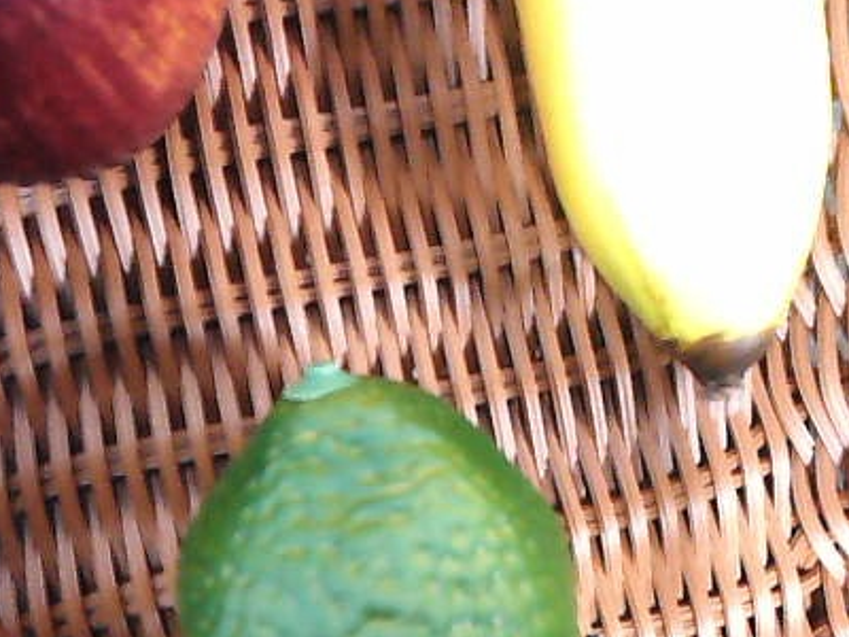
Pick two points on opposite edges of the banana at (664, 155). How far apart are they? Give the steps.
Actual size ≈ 3.7 cm
Edges: (548, 163), (832, 145)
Size in pixels = √((832 - 548)² + (163 - 145)²) = 285 px
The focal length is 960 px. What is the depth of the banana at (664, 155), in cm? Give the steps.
Depth = focal length · actual size / size in pixels = 960 · 3.7 / 285 = 12.5 cm
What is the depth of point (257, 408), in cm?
15.6
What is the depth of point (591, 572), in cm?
16.4
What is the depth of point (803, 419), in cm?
16.2
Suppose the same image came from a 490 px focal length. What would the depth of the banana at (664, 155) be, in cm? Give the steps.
Depth = focal length · actual size / size in pixels = 490 · 3.7 / 285 = 6.4 cm
